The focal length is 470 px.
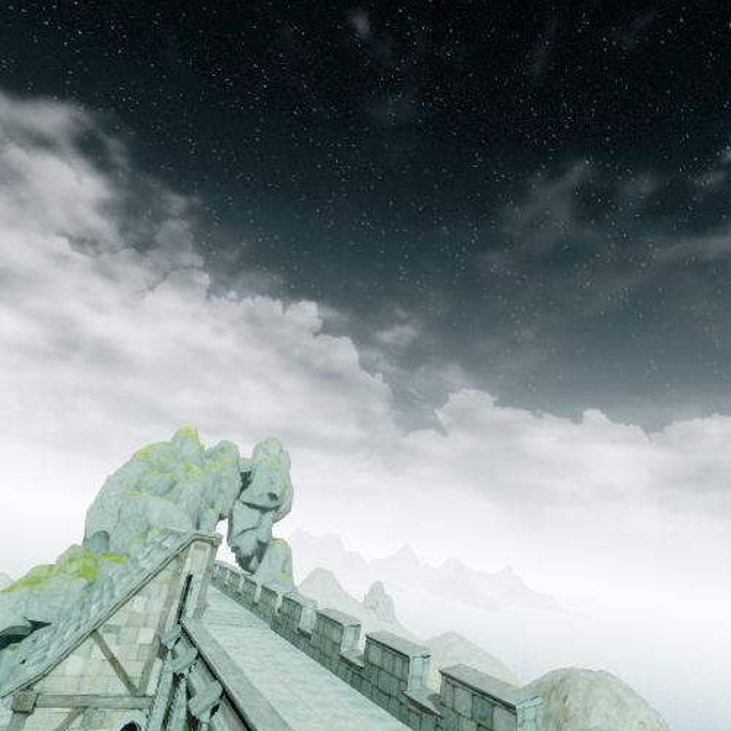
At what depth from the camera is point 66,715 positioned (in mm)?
16459

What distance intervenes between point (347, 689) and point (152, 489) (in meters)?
26.6

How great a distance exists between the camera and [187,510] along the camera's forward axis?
116 feet

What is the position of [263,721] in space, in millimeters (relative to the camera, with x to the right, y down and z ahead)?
(-2070, 7399, 9469)

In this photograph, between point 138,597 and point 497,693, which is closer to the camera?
point 497,693

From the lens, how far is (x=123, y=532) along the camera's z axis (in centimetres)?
3291

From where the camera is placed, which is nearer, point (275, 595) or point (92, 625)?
point (92, 625)

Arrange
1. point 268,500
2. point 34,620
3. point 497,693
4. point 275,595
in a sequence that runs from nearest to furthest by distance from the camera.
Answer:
point 497,693 < point 275,595 < point 34,620 < point 268,500

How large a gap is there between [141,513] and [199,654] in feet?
70.1

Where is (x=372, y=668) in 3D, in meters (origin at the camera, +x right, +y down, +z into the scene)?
(0.17, 8.50, 12.74)

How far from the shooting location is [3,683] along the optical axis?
27.9m

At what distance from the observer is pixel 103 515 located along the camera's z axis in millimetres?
34462

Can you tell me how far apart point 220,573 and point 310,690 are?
2007cm

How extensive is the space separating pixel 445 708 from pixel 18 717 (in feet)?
50.7

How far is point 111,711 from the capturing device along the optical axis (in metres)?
17.1

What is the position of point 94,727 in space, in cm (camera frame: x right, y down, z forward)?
(-977, 1332, 1673)

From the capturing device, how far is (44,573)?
3114cm

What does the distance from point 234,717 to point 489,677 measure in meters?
5.90

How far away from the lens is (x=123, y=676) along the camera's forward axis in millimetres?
17503

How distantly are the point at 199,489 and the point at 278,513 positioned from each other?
19414 mm

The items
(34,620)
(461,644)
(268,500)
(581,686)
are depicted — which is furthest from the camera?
(461,644)

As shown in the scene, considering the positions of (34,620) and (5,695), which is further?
(34,620)

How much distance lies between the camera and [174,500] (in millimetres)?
34813
